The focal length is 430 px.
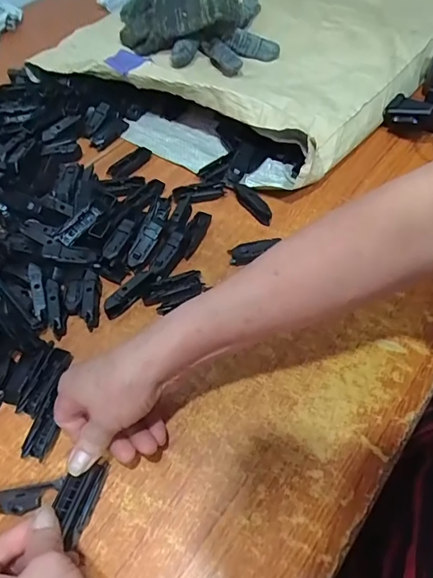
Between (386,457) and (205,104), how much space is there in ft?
1.516

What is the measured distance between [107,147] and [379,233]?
1.491ft

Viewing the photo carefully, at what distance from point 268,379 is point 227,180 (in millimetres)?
265

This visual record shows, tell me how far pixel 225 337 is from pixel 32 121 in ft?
1.533

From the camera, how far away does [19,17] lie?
0.831 metres

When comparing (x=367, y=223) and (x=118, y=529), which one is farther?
(x=118, y=529)

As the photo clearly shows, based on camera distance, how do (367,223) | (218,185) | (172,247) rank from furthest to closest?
1. (218,185)
2. (172,247)
3. (367,223)

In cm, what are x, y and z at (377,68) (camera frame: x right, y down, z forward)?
(22.7, -30.9, 60.2)

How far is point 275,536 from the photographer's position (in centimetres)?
33.2

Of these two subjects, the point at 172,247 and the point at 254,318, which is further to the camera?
the point at 172,247

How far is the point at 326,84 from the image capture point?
23.48 inches

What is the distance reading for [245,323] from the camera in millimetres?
307

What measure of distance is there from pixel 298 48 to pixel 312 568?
25.93 inches

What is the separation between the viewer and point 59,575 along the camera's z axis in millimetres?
255

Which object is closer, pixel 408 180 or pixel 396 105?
pixel 408 180

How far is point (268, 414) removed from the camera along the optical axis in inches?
15.22

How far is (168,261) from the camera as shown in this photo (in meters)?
0.473

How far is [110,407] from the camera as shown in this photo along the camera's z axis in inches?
12.39

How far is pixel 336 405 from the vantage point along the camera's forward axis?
0.387m

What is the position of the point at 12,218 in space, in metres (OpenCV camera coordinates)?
(-0.246, -0.084, 0.521)

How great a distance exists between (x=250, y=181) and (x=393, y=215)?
0.295 metres

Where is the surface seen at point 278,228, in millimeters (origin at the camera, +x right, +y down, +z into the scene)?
(74, -72, 510)

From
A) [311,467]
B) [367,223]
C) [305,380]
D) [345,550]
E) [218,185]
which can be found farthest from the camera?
[218,185]
